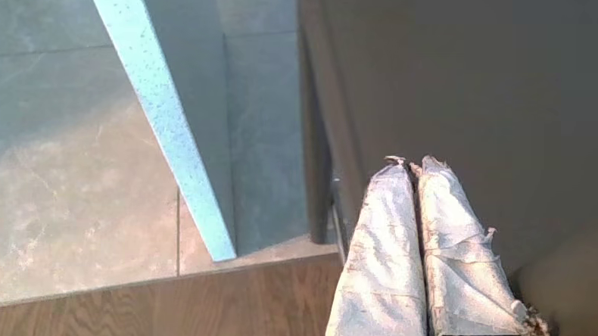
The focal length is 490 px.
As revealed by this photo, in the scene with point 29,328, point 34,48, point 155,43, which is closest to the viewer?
point 155,43

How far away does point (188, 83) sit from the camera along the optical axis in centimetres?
66.5

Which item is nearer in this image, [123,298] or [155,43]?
[155,43]

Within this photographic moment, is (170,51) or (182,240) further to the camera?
(182,240)

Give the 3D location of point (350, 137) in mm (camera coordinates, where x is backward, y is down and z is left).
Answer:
(-296, -18, -32)

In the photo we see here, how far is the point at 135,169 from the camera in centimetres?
99.6

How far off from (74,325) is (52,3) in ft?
2.761

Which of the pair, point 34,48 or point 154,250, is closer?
point 154,250

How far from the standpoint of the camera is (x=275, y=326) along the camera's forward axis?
79.3 cm

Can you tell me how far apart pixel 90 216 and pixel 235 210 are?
0.257m

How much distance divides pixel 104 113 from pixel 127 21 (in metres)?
0.623

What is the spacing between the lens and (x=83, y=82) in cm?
114.5

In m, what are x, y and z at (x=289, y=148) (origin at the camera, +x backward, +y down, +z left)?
(-1.034, -0.038, 0.015)

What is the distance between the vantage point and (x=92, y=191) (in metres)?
0.974

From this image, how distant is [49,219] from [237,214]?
0.331 m

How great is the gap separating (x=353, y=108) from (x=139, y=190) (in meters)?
0.741

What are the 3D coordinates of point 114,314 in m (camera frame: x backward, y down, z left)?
(-0.830, 0.240, 0.295)

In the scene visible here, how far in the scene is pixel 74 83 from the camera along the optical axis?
3.762 ft

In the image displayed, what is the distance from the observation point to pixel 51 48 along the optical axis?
1216 mm

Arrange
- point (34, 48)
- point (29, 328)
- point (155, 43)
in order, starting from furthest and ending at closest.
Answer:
point (34, 48)
point (29, 328)
point (155, 43)

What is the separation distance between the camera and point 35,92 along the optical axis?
113.2cm

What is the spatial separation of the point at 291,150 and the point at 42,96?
0.540 metres

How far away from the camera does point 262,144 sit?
1.040m
